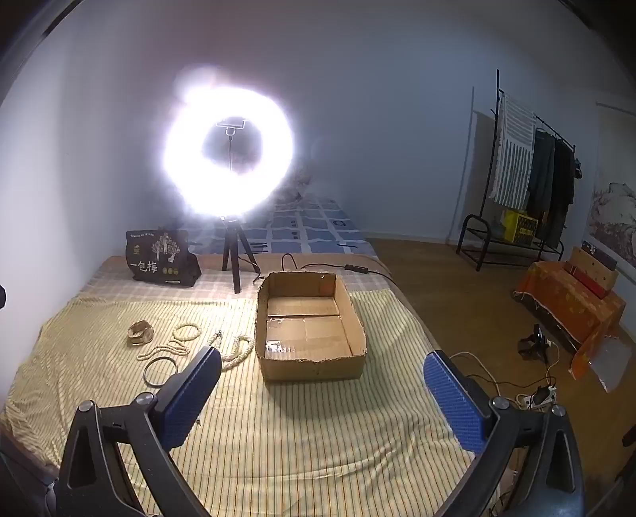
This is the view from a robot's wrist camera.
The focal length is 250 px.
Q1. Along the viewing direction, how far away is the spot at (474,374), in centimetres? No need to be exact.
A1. Close to 77 centimetres.

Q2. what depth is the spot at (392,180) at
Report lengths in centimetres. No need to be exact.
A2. 181 centimetres, roughly.

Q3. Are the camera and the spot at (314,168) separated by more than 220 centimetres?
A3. no

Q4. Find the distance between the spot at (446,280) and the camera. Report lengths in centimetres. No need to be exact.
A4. I'd estimate 147 centimetres.

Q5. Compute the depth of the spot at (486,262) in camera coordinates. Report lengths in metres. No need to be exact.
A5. 1.77 metres or so.

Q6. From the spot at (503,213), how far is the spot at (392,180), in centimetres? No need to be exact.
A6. Estimated: 110 centimetres.

